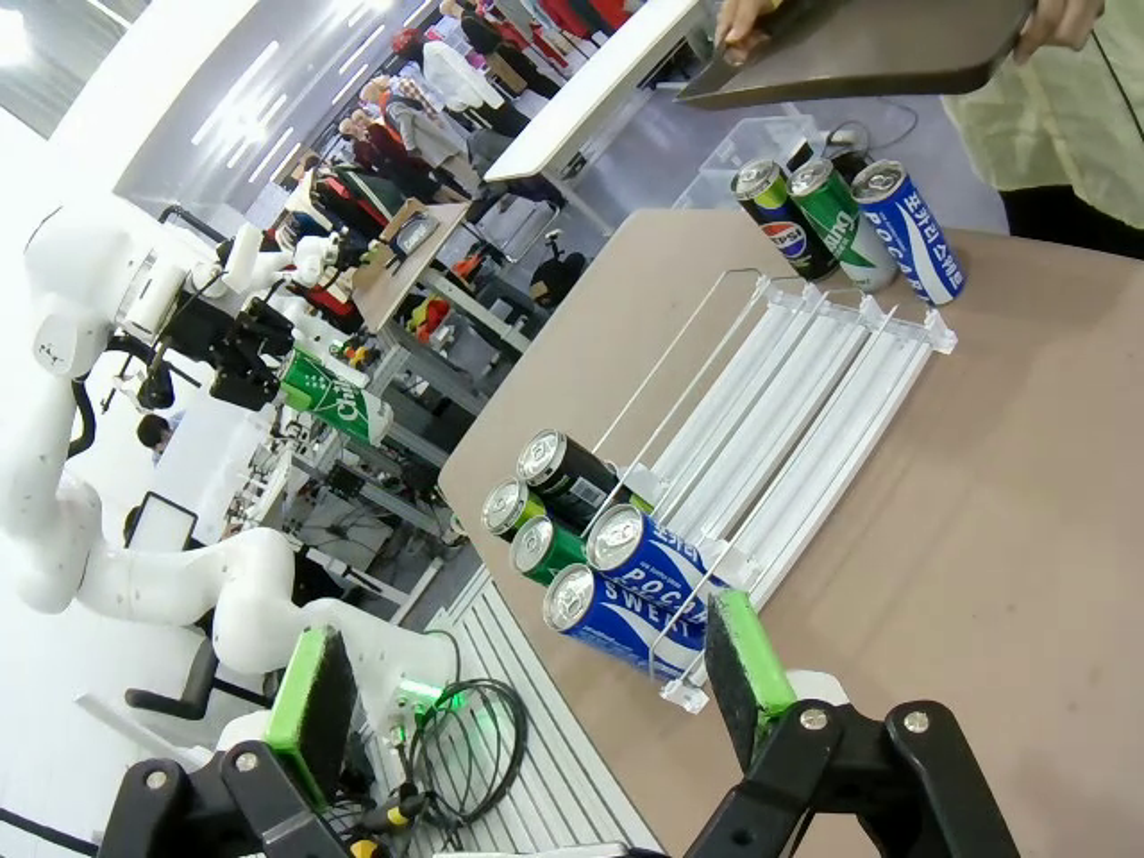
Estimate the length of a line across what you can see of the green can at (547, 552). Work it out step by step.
Physical size: about 4.9 cm
Edge pixels: (532, 580), (562, 528)
Size in pixels = sqrt((562 - 532)^2 + (580 - 528)^2) = 60 px
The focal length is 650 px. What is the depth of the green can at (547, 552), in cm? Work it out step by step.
Depth = focal length * physical size / size in pixels = 650 * 4.9 / 60 = 53.1 cm
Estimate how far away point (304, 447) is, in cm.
271.7
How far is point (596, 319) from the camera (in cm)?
97.8
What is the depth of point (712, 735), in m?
0.466
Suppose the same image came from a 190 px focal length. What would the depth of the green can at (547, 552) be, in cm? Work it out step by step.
Depth = focal length * physical size / size in pixels = 190 * 4.9 / 60 = 15.5 cm
